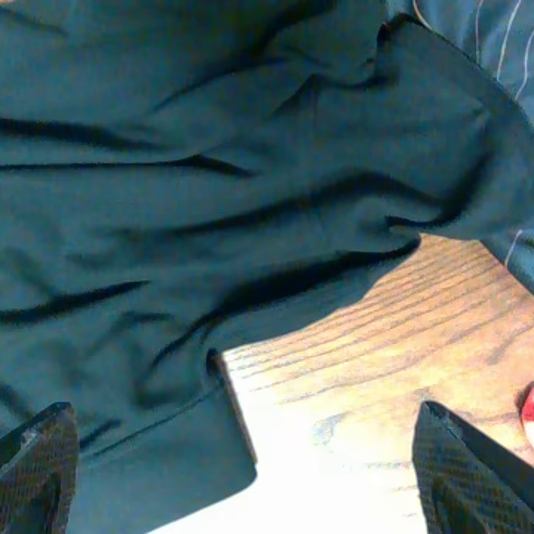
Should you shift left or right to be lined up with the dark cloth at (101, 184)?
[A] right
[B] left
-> [B]
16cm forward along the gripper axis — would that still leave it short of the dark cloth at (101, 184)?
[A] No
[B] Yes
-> [B]
